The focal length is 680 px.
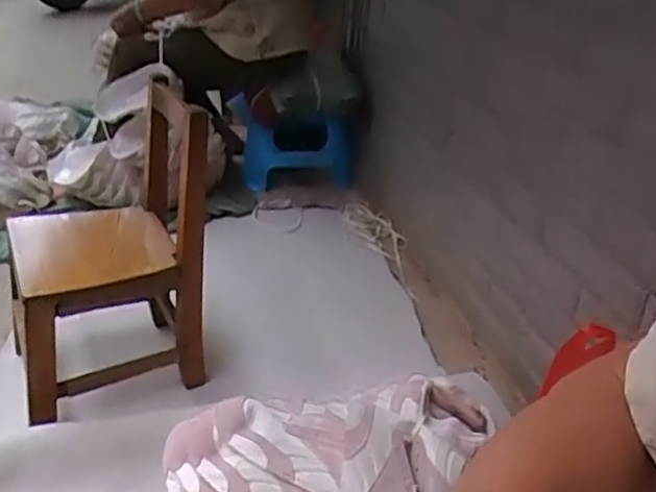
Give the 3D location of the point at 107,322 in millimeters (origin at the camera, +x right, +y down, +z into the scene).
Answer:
(-426, 149, 1328)

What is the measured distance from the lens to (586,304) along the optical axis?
0.998 m

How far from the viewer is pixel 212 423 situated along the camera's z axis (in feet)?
2.658

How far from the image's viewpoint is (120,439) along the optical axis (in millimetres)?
1015

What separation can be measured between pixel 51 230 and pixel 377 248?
849 millimetres

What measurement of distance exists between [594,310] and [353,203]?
1093mm

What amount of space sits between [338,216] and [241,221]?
0.279 meters

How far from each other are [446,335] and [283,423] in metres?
0.645

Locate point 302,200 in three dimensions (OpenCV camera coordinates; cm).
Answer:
(-7.7, -14.1, 211.2)

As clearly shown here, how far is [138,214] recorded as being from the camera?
1254 millimetres

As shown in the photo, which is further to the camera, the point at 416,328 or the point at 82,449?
the point at 416,328

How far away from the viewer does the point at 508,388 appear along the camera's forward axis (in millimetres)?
1164

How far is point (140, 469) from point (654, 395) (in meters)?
0.864

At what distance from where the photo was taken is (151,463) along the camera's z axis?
996mm

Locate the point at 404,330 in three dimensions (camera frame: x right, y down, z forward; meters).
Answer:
(0.155, 0.173, 1.367)

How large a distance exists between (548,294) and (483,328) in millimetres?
231

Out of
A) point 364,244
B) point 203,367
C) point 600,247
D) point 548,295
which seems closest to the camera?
point 600,247

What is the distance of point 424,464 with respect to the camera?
29.96 inches

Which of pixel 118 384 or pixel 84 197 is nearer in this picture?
pixel 118 384

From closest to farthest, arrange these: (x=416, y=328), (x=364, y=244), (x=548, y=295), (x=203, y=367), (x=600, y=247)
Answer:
(x=600, y=247) → (x=548, y=295) → (x=203, y=367) → (x=416, y=328) → (x=364, y=244)

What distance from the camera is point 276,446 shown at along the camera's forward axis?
0.769 metres

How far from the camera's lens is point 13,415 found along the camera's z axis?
43.02 inches

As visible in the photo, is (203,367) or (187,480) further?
(203,367)
